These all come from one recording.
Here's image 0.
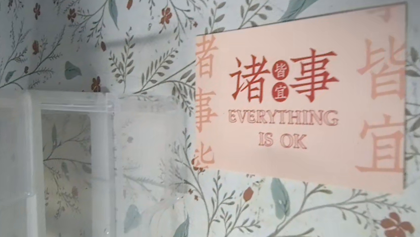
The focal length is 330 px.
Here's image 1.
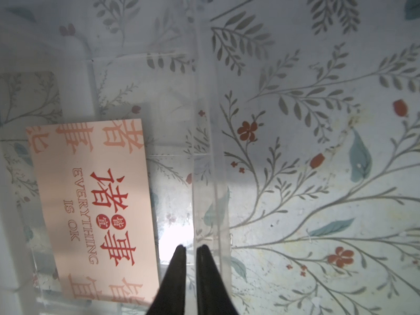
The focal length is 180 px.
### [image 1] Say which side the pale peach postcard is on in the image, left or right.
Left

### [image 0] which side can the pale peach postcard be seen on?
Right

